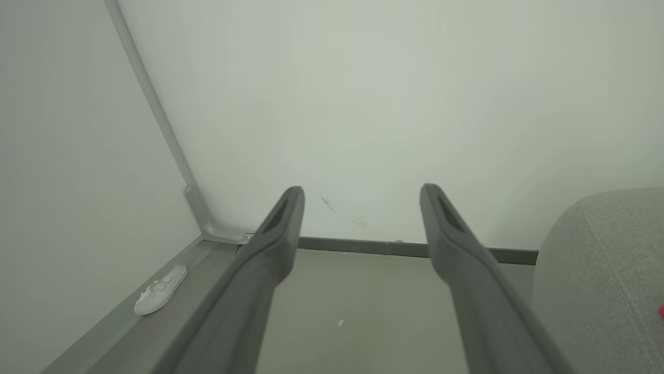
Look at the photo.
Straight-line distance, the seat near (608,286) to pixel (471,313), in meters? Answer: Around 0.325 meters.
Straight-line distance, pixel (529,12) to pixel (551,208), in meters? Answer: Around 0.392 meters.
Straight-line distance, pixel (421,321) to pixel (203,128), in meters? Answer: Around 0.746 meters.
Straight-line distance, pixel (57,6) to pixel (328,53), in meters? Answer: Around 0.591 meters.
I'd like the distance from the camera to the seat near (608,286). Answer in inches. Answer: Around 10.8 inches.
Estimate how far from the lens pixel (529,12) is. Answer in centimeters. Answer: Around 45.1 centimeters.
